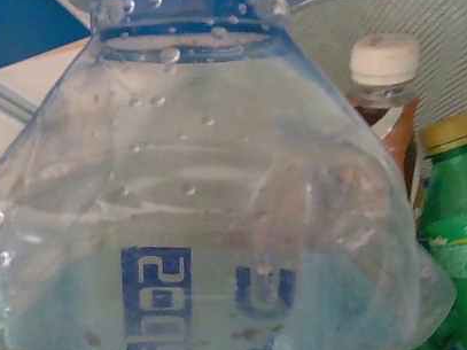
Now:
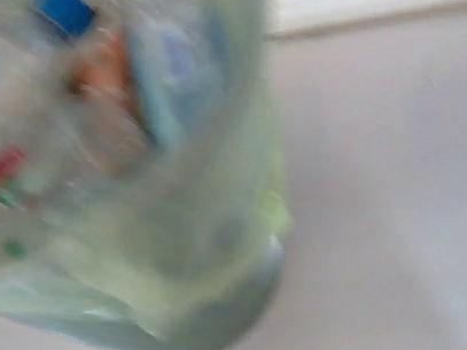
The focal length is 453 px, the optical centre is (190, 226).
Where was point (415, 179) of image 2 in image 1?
out of view
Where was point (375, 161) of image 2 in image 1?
out of view
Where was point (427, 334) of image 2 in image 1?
out of view
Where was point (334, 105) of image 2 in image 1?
out of view
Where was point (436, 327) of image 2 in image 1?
out of view
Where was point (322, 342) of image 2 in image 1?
out of view
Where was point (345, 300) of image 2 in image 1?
out of view
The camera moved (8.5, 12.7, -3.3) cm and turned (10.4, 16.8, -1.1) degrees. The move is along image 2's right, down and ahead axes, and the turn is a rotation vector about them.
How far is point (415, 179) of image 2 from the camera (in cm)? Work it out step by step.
In image 1: out of view, so can't triangulate
Estimated depth: about 43.9 cm
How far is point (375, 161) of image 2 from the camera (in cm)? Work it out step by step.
In image 1: out of view, so can't triangulate
Estimated depth: about 46.0 cm
